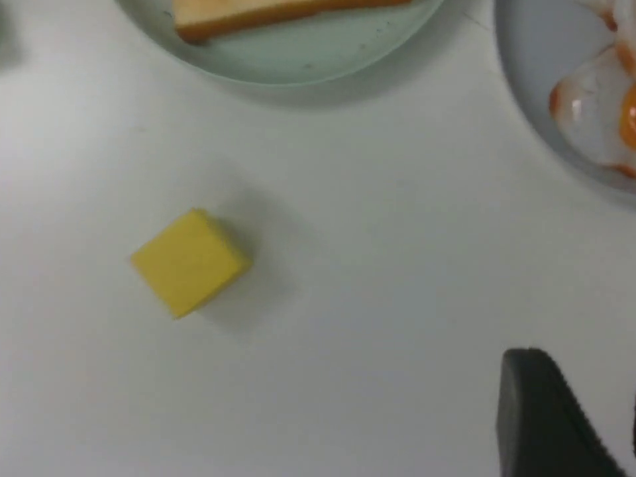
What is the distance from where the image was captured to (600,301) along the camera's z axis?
303mm

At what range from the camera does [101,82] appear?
312 millimetres

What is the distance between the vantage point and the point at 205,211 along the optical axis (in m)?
0.31

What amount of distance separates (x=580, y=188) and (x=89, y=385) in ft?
0.87

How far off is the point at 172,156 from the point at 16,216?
0.08 m

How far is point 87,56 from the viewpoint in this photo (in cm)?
31.4

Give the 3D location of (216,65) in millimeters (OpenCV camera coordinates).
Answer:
(-50, -87, 308)

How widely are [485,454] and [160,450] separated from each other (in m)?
0.16

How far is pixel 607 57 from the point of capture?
0.30 metres

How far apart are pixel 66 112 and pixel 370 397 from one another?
0.21m

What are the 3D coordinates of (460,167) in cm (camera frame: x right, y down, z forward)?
(7.3, -3.7, 30.7)

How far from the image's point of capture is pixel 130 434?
298 mm

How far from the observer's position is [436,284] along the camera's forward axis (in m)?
0.30

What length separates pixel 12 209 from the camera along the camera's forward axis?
1.007 feet

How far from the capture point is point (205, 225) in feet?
0.89

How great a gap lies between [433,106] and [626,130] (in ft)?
0.32

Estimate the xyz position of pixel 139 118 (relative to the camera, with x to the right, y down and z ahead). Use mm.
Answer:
(-90, -60, 311)

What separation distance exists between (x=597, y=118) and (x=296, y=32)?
16.0 centimetres
